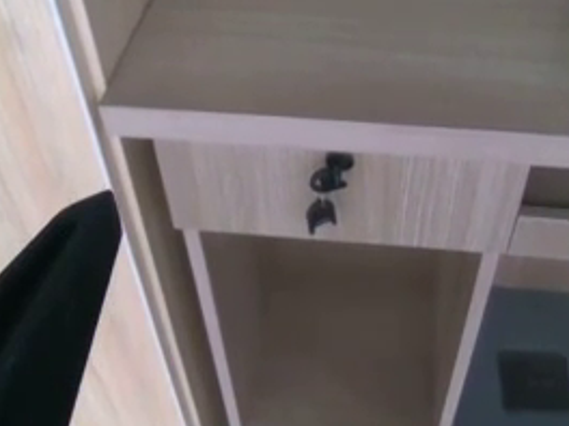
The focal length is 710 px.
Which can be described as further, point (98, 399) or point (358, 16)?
point (98, 399)

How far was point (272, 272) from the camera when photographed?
107.8cm

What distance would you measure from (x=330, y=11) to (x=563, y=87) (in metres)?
0.198

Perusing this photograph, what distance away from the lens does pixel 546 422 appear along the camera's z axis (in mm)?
1034

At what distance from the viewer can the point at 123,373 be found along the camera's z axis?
0.796 m

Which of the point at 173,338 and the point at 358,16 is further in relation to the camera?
the point at 173,338

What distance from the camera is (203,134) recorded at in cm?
51.7

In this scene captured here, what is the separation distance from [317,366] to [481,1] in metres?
0.587

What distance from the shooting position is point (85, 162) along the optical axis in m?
0.560

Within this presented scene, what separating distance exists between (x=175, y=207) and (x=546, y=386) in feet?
2.423

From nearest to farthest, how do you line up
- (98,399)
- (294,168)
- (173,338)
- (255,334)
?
(294,168) → (173,338) → (98,399) → (255,334)

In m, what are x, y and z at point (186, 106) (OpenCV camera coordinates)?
(-0.069, -0.075, 0.512)

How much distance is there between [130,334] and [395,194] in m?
0.336

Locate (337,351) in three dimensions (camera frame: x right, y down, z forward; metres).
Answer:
(0.078, 0.205, 1.022)

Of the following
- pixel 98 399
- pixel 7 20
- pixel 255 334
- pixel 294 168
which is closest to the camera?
pixel 7 20

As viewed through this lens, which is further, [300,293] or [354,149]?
[300,293]

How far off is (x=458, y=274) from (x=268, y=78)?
1.125 feet

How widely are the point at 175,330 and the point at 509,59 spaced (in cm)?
42.9

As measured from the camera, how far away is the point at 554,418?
1037mm

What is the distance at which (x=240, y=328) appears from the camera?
2.850ft

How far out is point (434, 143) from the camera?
1.626 ft

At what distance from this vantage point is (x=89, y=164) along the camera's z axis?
55.9 centimetres

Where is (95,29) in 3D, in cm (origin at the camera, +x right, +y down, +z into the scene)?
(-12.9, -12.6, 49.9)
